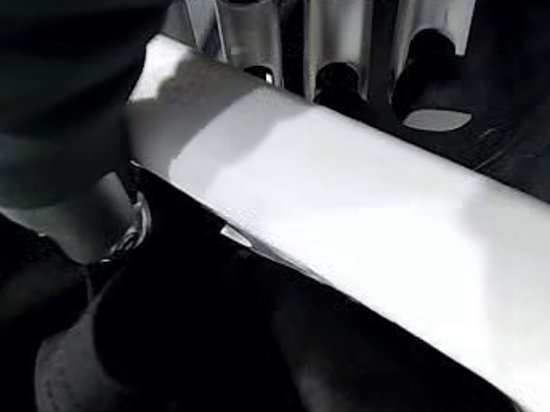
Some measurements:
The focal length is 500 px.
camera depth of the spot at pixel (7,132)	66 mm
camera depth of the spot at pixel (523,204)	79 mm
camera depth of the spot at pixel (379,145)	84 mm
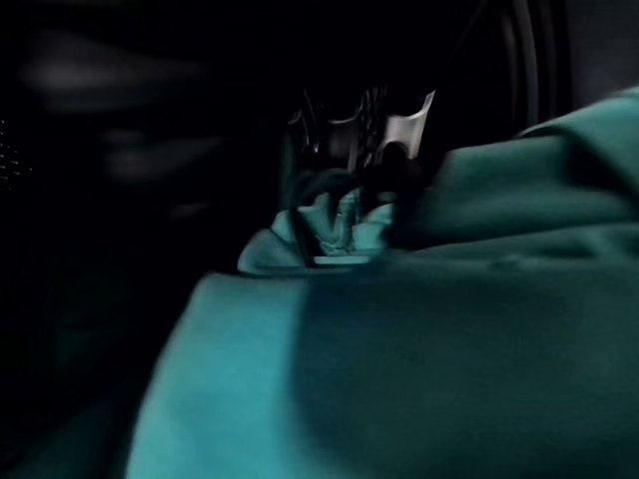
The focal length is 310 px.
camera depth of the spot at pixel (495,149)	69 mm
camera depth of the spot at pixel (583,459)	32 mm
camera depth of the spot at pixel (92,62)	55 mm
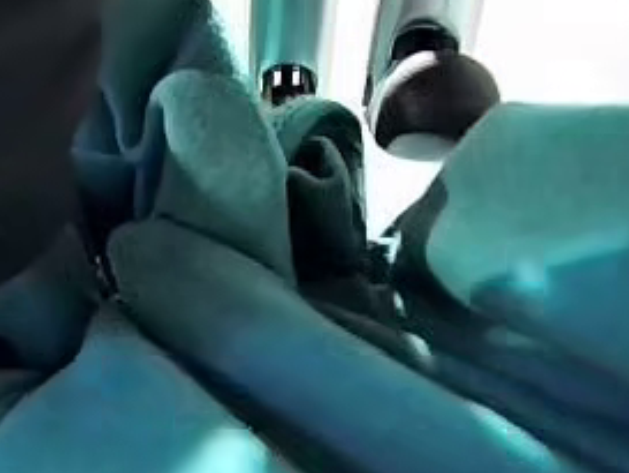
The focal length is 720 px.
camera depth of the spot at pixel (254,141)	102 mm
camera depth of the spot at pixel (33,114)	67 mm
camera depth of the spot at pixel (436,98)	146 mm
